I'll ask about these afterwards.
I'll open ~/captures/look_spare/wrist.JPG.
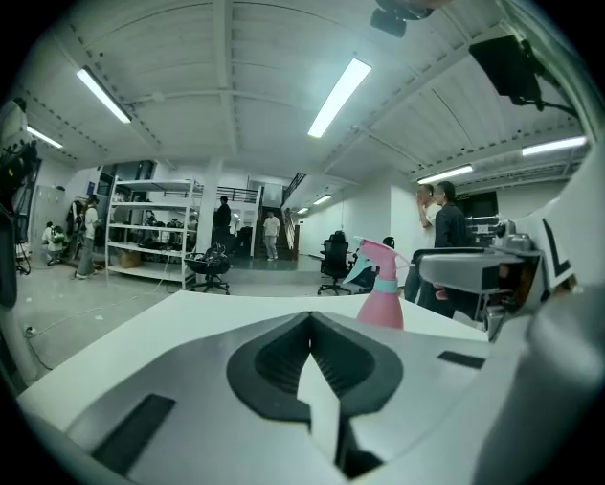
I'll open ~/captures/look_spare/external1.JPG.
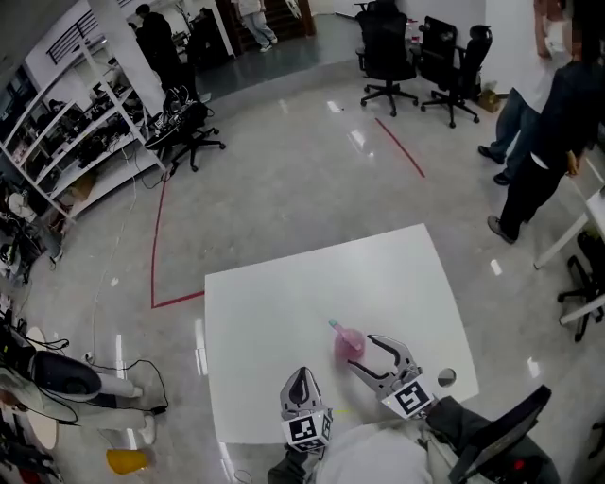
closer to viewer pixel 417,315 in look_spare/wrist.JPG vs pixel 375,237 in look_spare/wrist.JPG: pixel 417,315 in look_spare/wrist.JPG
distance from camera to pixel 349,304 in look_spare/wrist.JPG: 0.46 m
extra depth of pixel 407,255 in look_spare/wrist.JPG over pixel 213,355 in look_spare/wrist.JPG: 2.95 m
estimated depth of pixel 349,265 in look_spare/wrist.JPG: 3.10 m
